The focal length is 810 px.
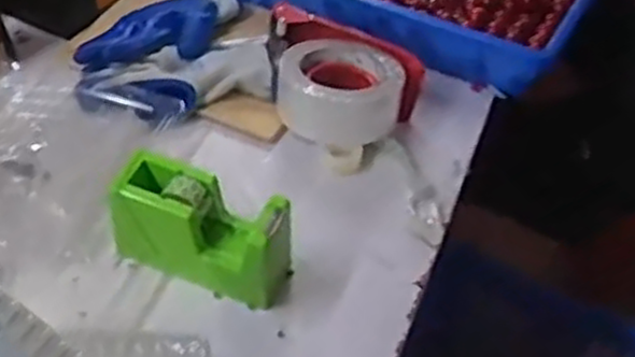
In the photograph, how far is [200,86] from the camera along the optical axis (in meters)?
0.744

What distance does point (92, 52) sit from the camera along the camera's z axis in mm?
754

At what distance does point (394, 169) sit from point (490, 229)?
0.708 metres

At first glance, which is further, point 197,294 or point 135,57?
point 135,57

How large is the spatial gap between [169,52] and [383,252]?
29.1 cm

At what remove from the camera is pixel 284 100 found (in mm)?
723

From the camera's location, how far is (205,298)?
1.979 ft

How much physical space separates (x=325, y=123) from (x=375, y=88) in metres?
0.069

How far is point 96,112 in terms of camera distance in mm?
716

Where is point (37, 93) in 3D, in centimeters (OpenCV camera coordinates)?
(-26.2, -7.9, 72.6)

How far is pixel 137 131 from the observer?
2.332ft

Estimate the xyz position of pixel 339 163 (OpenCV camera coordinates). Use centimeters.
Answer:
(1.8, -1.3, 71.9)

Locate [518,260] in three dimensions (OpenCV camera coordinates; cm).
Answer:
(32.5, 13.3, 139.5)

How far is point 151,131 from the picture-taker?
714 millimetres

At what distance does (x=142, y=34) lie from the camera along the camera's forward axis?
0.766 metres

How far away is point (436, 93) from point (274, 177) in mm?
209

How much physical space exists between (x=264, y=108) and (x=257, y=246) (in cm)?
22.9

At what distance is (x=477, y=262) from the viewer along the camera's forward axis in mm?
1221

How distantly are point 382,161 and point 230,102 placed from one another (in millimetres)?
153
